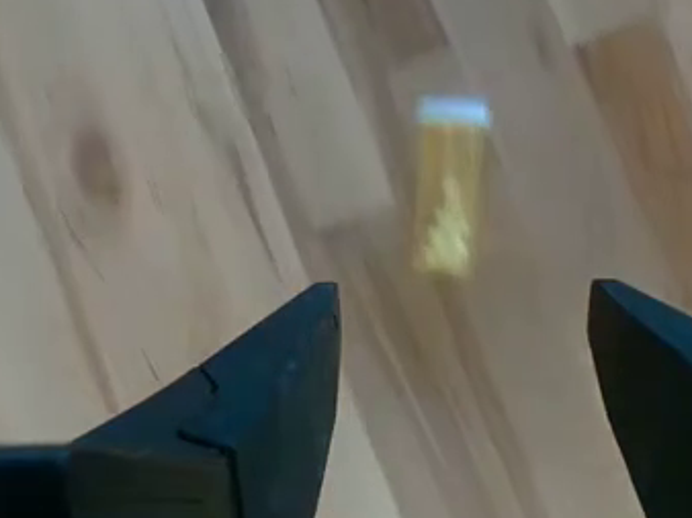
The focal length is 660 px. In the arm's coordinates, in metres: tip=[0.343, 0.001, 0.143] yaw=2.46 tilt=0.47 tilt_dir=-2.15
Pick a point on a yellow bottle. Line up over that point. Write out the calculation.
Yellow bottle: at (451, 117)
Going straight down, the gripper lands at: (462, 282)
Error right in the picture ≈ -0.004 m
Error up in the picture ≈ 0.065 m
Picture right, in the arm's axes = (cos(yaw), sin(yaw)) = (cos(2.46), sin(2.46)) = (-0.777, 0.630)
Picture up, in the arm's axes = (-sin(yaw), cos(yaw)) = (-0.630, -0.777)
Move = error right × picture right + error up × picture up = -0.004 × (-0.777, 0.630) + 0.065 × (-0.630, -0.777) = (-0.038, -0.053) m
New position = tip + move = (0.343, 0.001) + (-0.038, -0.053) = (0.305, -0.052) m
Distance to move = √((-0.038)² + (-0.053)²) = 0.065 m
Lined up before the move (within 0.02 m)? 0.065 ≥ 0.02, so no
